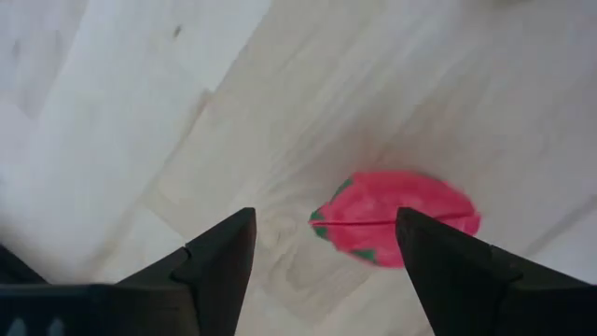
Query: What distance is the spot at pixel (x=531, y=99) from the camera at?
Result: Looks like 147 millimeters.
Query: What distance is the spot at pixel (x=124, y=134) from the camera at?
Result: Looks like 196 millimeters.
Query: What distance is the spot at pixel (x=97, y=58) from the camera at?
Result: Looks like 187 millimeters.
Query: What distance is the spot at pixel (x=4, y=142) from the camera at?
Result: Looks like 217 millimeters.
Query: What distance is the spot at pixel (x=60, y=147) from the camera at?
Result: Looks like 208 millimeters.
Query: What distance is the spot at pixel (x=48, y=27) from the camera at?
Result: Looks like 189 millimeters.
